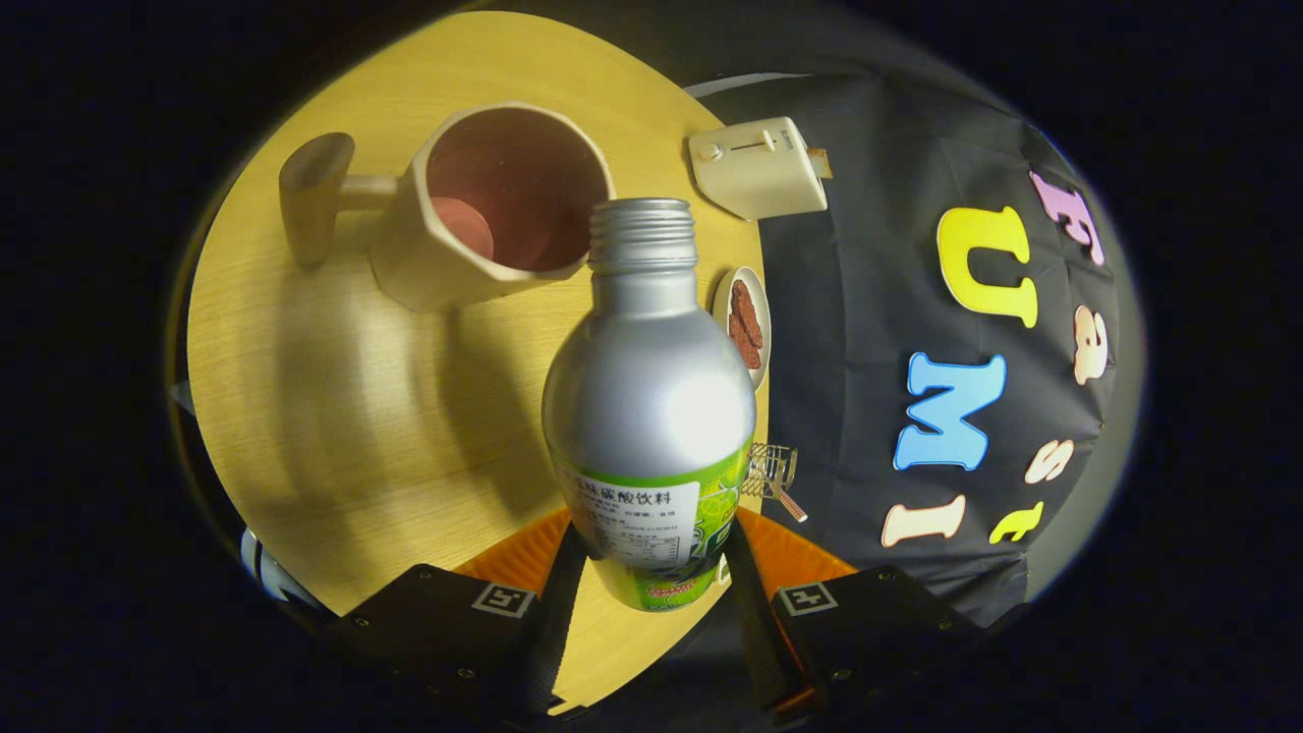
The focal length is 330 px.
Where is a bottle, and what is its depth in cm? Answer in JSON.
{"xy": [648, 395], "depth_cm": 7.7}
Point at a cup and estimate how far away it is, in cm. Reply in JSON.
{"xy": [482, 230], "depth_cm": 18.2}
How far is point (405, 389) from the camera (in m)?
0.159
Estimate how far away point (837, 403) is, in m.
0.706
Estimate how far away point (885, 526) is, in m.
0.669
